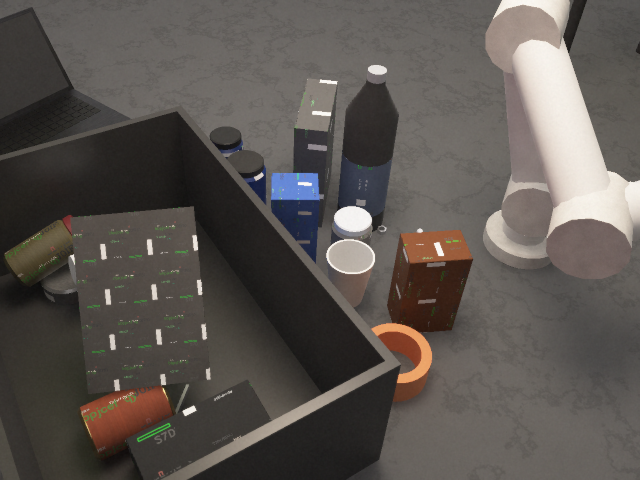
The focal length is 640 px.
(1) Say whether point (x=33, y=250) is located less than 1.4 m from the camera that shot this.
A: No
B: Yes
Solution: B
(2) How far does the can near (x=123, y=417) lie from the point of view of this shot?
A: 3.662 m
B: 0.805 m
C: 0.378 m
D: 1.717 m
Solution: B
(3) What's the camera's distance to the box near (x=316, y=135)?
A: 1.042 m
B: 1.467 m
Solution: A
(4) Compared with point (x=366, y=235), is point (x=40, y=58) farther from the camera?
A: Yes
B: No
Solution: A
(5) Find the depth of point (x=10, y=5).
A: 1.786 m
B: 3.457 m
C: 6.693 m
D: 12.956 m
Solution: A
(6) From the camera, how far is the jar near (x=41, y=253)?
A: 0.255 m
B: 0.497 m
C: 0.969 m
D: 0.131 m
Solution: C
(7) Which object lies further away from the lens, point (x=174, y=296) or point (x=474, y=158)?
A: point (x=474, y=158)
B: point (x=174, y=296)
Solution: A
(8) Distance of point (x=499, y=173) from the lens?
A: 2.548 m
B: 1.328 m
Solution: B
